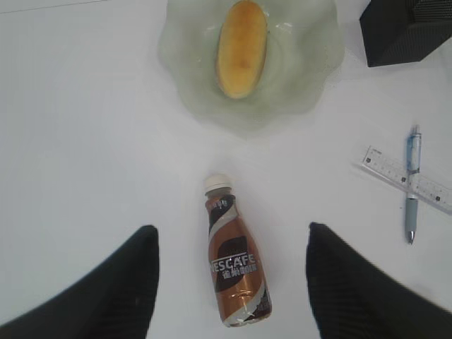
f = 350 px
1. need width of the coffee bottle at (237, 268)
To fit around the coffee bottle at (237, 268), the fingers should spread 5.5 cm.
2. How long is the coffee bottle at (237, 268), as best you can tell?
Tip to tip, the coffee bottle at (237, 268) measures about 16.4 cm.
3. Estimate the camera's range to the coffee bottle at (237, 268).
The distance from the camera to the coffee bottle at (237, 268) comes out to 37.0 cm.
